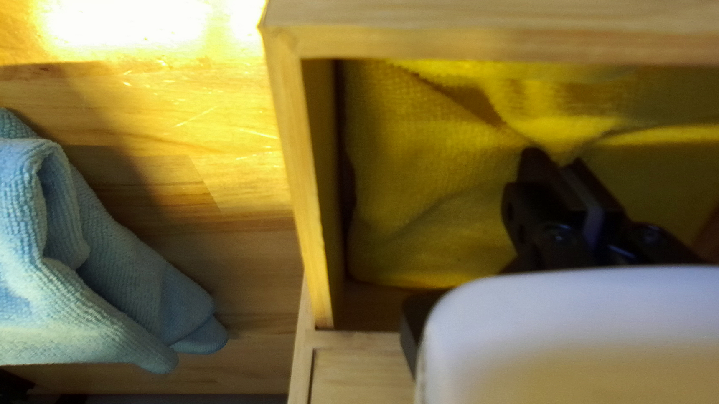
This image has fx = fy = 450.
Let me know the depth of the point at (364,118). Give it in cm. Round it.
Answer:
Somewhere near 14 centimeters.
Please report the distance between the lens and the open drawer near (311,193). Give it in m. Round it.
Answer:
About 0.10 meters.
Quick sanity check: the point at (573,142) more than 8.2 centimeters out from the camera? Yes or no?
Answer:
Yes.
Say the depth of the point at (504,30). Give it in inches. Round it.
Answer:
That's 3 inches.
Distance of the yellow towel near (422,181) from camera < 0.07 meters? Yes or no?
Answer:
No.
